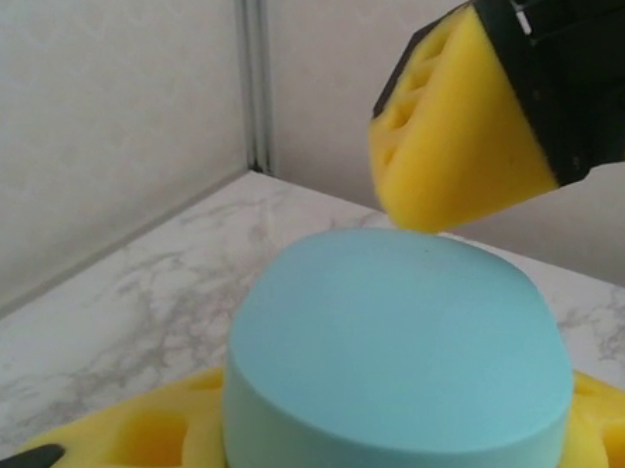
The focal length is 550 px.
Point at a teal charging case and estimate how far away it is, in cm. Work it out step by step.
Position in the image: (398, 375)
Edges: (225, 396), (570, 396)
Size in the image = 570 - 225 = 345 px
Real size ≈ 3.6 cm
Depth = focal length · real size / size in the image = 550 · 3.6 / 345 = 5.7 cm
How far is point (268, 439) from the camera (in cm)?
4.9
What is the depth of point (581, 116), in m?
0.165
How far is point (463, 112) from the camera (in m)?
0.137
